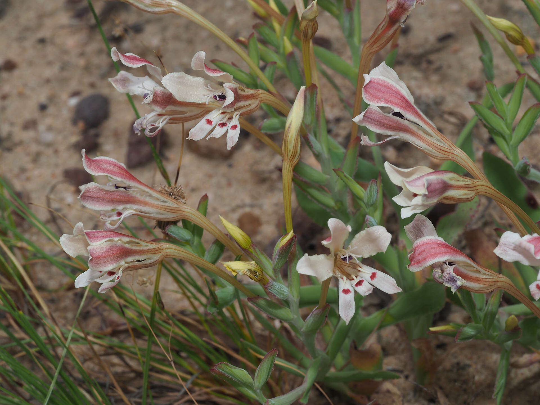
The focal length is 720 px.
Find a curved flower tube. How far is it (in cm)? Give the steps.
Pixel: (126, 256)
Opposite edges: (60, 243), (254, 295)
Size in pixels = sqrt((254 - 60)^2 + (295 - 243)^2) = 201 px
Actual size: about 5.5 cm
Depth = focal length * actual size / size in pixels = 720 * 5.5 / 201 = 19.7 cm
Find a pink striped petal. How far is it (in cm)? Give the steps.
Pixel: (112, 170)
Opposite edges: (82, 157), (155, 191)
Size in pixels = sqrt((155 - 82)^2 + (191 - 157)^2) = 81 px
Actual size: about 2.3 cm
Depth = focal length * actual size / size in pixels = 720 * 2.3 / 81 = 20.4 cm
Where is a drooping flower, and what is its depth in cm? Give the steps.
Pixel: (139, 200)
Opposite edges: (83, 166), (241, 250)
Size in pixels = sqrt((241 - 83)^2 + (250 - 166)^2) = 179 px
Actual size: about 5.1 cm
Depth = focal length * actual size / size in pixels = 720 * 5.1 / 179 = 20.5 cm
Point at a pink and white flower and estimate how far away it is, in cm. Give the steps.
Pixel: (188, 98)
Opposite edges: (109, 79), (252, 112)
Size in pixels = sqrt((252 - 109)^2 + (112 - 79)^2) = 147 px
Actual size: about 4.2 cm
Depth = focal length * actual size / size in pixels = 720 * 4.2 / 147 = 20.6 cm
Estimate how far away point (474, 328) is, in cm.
21.9
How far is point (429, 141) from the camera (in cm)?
20.0
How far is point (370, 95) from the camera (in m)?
0.192
